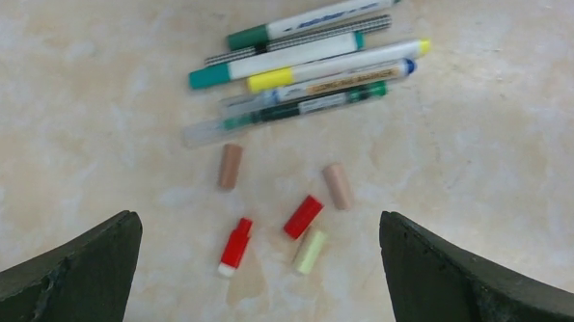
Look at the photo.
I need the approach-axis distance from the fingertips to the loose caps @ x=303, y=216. About 75 mm
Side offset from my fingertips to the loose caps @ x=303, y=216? Right by 30 mm
